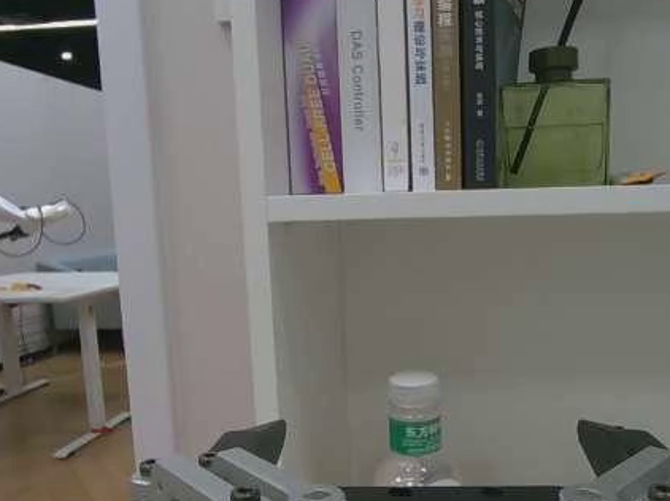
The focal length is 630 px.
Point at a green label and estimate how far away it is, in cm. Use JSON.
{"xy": [410, 438], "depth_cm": 47.2}
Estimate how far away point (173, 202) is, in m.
0.69
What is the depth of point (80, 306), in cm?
280.2
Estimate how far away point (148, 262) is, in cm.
70.1
